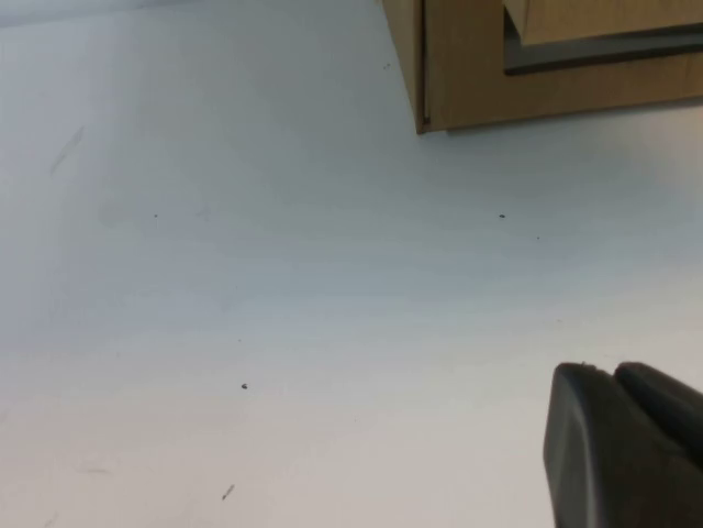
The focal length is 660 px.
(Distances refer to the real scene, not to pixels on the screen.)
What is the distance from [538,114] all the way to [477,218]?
101mm

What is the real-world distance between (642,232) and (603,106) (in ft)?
0.378

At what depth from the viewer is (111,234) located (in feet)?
1.234

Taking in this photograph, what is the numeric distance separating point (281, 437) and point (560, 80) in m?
0.274

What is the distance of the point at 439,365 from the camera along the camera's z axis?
0.929ft

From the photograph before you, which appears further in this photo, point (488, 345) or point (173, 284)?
point (173, 284)

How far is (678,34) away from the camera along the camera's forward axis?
391 mm

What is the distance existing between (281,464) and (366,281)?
107mm

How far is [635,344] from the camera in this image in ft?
0.927

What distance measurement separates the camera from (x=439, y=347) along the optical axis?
11.46 inches

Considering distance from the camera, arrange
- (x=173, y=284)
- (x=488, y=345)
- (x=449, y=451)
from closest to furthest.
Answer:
(x=449, y=451) → (x=488, y=345) → (x=173, y=284)

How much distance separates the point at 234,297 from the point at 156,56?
31.7cm

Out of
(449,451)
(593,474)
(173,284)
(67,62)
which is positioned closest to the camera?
(593,474)

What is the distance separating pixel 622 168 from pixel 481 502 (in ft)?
0.742

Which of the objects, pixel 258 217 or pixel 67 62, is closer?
pixel 258 217

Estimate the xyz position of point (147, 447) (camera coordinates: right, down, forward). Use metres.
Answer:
(-0.078, 0.069, 0.267)

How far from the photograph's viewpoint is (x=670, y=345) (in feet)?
0.920

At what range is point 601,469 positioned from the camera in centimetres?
8.2

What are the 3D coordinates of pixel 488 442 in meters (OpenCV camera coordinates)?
(0.054, 0.064, 0.253)

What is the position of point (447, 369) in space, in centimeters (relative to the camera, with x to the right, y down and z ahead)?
(4.4, 4.1, 28.2)

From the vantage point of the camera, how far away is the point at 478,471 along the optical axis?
0.804ft

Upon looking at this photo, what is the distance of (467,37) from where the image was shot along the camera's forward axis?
0.378 metres

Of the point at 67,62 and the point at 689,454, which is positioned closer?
the point at 689,454
